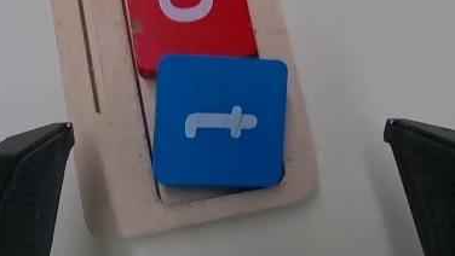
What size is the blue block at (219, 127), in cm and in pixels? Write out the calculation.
Real size ≈ 3.0 cm
Edge pixels: (217, 185), (223, 57)
Apparent size = √((223 − 217)² + (185 − 57)²) = 128 px
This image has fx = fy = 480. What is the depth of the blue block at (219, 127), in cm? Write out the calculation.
Distance = focal length × real size / apparent size = 480 × 3.0 / 128 = 11.2 cm
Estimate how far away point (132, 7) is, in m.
0.12
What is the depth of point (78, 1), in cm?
12.8
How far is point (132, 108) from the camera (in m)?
0.12
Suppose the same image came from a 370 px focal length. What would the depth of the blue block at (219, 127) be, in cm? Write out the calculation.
Distance = focal length × real size / apparent size = 370 × 3.0 / 128 = 8.7 cm
